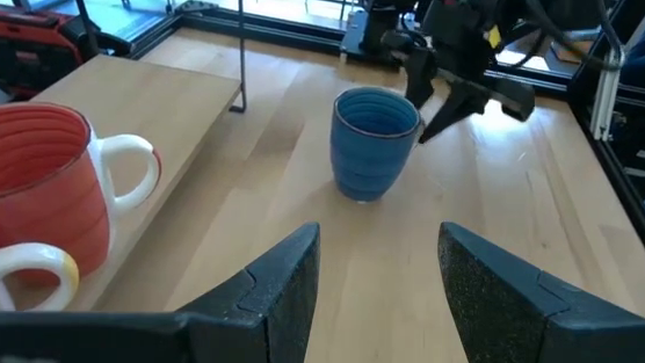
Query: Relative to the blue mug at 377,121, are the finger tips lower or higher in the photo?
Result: lower
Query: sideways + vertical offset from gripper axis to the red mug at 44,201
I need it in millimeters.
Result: left: 174, down: 30
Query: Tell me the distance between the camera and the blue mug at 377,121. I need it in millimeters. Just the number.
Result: 424
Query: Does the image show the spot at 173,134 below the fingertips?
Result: no
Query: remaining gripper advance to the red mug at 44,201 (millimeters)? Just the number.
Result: 88
